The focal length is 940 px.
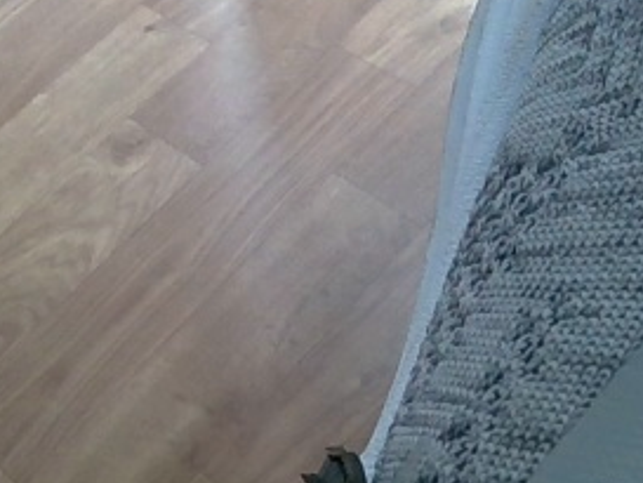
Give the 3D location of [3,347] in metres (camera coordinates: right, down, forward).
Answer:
(-0.274, 0.092, 0.797)

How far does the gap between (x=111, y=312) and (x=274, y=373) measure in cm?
15.7

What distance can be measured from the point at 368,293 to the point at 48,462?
0.294 m

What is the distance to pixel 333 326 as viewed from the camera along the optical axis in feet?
2.531

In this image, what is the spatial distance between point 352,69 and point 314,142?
93 millimetres

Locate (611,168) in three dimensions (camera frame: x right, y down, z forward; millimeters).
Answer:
(26, -7, 86)

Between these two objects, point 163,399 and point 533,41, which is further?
point 163,399

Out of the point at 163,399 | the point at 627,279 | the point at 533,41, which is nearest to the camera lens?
the point at 627,279

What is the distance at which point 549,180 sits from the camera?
91mm

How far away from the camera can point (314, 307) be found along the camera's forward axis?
2.569 feet

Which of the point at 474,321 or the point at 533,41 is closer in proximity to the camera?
the point at 474,321

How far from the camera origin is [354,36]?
3.077 ft

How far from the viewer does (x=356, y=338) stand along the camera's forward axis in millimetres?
764

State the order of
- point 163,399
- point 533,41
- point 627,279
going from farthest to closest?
point 163,399 > point 533,41 > point 627,279

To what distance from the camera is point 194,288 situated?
2.642 ft

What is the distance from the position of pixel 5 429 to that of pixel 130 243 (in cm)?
19.4

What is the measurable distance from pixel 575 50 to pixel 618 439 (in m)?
0.047

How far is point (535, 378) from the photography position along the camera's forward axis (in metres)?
0.078

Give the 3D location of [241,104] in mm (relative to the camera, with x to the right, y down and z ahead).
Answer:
(-77, -130, 906)

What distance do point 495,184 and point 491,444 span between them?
31 mm

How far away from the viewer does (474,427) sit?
0.261 feet

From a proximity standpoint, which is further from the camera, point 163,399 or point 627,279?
point 163,399

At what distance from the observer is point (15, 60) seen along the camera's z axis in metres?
0.967
